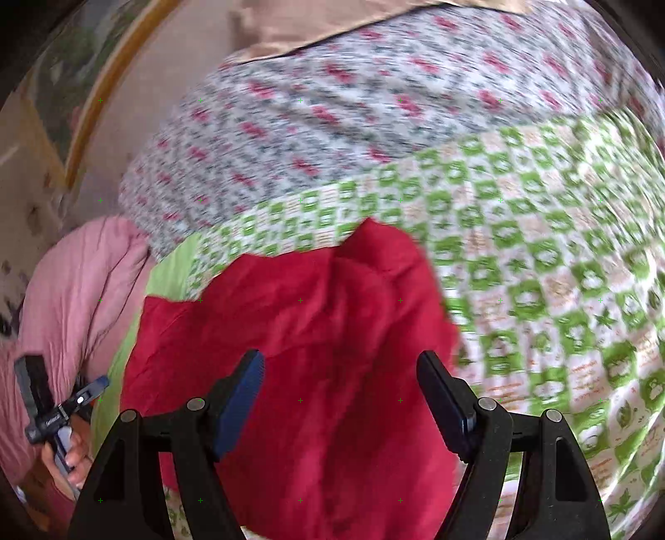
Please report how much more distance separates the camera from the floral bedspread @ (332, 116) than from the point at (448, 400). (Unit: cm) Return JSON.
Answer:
{"value_cm": 30}
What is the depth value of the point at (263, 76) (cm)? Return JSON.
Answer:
{"value_cm": 33}
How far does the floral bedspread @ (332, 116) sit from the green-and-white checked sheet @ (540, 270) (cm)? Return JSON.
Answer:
{"value_cm": 39}
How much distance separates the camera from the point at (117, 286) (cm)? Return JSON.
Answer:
{"value_cm": 60}
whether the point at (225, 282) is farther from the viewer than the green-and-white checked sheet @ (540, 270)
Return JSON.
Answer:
{"value": true}
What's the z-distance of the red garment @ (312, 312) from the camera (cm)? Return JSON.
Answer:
{"value_cm": 22}
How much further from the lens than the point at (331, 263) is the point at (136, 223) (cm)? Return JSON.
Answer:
{"value_cm": 34}
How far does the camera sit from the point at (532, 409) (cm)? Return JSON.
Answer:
{"value_cm": 14}
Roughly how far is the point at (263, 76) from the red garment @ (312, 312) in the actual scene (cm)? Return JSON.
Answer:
{"value_cm": 43}
